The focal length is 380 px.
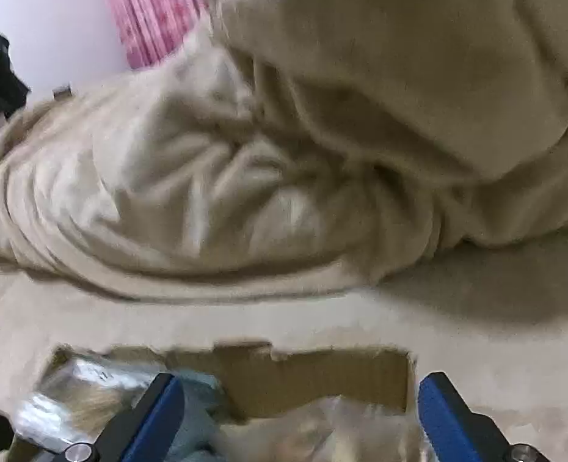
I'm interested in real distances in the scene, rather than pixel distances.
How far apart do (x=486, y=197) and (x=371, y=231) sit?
106 millimetres

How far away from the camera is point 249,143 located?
12.92 inches

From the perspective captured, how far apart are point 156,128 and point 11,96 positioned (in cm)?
167.5

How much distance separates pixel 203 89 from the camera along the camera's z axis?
1.038 ft

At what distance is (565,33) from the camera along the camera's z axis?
5.53 inches

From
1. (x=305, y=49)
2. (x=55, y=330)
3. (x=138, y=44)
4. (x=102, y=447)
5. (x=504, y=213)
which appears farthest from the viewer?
(x=138, y=44)

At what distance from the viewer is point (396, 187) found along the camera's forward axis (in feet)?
1.017

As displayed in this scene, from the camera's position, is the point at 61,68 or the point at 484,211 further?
the point at 61,68

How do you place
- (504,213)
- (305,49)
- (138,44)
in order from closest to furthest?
(305,49)
(504,213)
(138,44)

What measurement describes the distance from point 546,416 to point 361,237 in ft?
0.678

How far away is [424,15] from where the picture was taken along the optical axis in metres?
0.158

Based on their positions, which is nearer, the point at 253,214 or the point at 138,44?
the point at 253,214

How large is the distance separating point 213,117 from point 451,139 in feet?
0.649

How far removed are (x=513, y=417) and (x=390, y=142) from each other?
209mm

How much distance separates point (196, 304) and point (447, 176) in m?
0.254

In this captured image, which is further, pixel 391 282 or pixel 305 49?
pixel 391 282

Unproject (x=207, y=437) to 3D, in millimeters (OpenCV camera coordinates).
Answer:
(-43, 111, 180)

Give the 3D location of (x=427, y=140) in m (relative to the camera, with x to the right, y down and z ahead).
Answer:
(0.104, -0.069, 0.260)

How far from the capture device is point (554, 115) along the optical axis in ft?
0.678

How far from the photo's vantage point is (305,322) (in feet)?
0.997

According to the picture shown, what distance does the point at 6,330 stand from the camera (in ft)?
1.365

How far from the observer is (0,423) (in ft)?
0.363

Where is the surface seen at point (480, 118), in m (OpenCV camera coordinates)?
(0.121, -0.073, 0.205)
